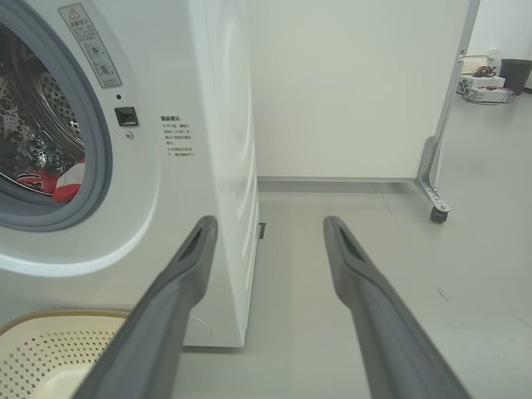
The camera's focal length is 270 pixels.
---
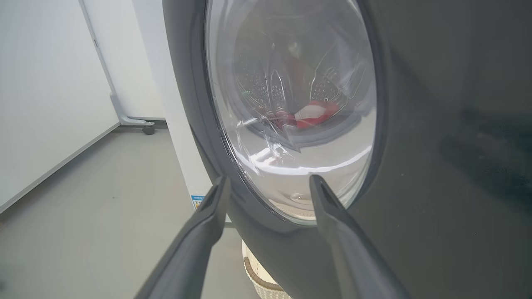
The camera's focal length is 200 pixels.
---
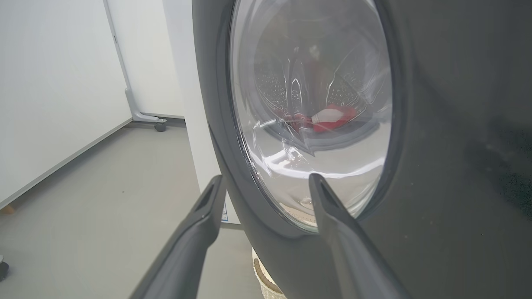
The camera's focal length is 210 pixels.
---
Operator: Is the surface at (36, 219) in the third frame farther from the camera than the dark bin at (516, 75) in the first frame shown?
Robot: nope
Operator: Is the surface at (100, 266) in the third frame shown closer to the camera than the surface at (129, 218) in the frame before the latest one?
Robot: yep
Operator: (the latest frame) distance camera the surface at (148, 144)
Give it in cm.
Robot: 79.1 centimetres
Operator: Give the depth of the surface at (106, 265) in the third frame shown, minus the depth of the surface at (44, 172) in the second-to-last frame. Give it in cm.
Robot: -15.9 centimetres
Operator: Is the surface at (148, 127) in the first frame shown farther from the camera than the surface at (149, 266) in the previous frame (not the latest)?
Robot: nope
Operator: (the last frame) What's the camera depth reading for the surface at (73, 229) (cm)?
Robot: 47.5 centimetres
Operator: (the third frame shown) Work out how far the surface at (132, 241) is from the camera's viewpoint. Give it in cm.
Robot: 48.7 centimetres
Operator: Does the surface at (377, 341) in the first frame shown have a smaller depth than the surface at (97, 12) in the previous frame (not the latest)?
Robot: yep
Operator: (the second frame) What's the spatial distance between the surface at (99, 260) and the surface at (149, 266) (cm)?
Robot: 11.0 centimetres
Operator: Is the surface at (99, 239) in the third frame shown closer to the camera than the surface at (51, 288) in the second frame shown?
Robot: nope
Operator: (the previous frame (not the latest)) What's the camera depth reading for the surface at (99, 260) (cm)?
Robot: 43.7 centimetres
